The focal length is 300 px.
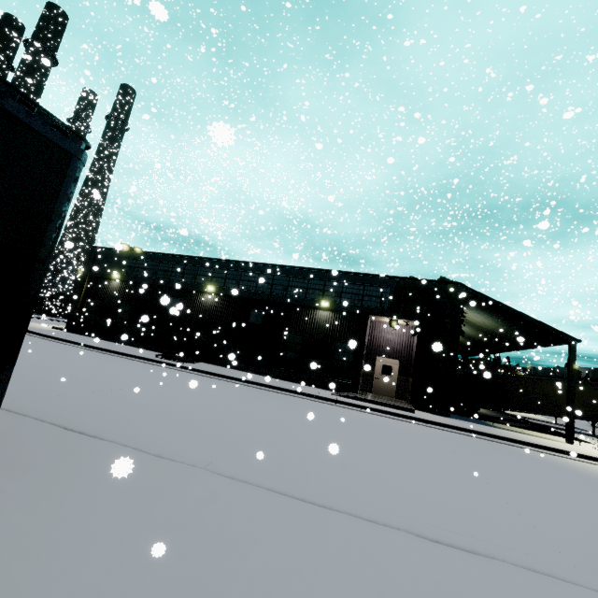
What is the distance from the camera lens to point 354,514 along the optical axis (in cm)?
401

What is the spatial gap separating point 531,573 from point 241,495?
140 inches

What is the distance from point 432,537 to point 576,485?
8.48m

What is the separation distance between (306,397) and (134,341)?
16.0m

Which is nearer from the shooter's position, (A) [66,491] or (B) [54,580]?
(B) [54,580]

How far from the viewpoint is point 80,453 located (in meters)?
4.32

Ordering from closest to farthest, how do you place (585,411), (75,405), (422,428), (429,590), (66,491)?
(429,590) → (66,491) → (75,405) → (422,428) → (585,411)

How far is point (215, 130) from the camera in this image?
2021mm

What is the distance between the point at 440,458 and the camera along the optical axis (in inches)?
348

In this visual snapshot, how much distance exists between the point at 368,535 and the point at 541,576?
2.00m

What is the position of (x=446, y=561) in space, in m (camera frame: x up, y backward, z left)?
(-2.97, -3.39, -1.67)

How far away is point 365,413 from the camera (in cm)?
1449

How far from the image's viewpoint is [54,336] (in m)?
20.1

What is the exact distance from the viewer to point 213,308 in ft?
74.0

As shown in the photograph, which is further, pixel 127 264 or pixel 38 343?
pixel 127 264

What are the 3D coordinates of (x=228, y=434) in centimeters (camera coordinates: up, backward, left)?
(-332, -736, 174)

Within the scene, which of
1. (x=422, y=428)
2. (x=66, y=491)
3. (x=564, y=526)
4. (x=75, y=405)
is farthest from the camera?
(x=422, y=428)

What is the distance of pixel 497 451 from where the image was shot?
11367 mm

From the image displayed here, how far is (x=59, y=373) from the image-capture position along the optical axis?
10.6 m

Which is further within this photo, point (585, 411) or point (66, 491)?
point (585, 411)

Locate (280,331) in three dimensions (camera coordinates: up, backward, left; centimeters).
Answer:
(-224, -2075, 126)

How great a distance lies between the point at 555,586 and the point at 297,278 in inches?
745

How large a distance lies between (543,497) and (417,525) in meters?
5.49
